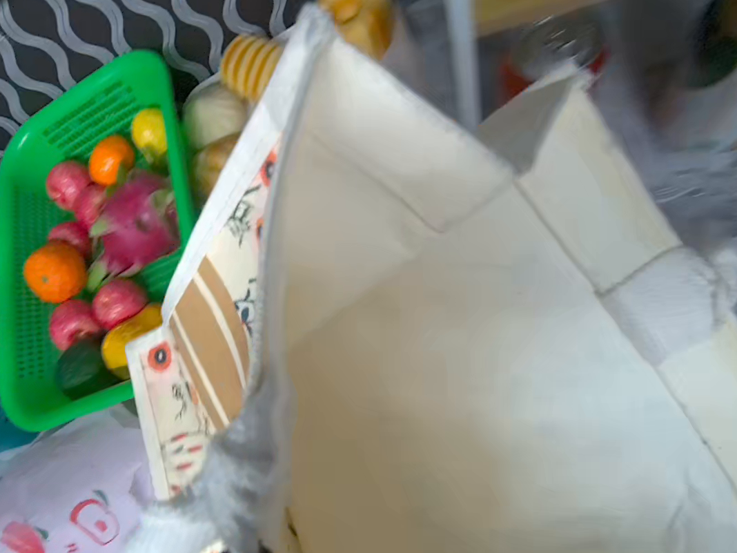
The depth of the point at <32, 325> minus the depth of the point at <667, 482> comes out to 236 mm.
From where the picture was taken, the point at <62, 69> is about 488 mm away.
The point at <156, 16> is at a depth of 485 mm.
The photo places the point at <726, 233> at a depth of 418 mm.
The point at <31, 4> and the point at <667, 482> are 609 mm apart.
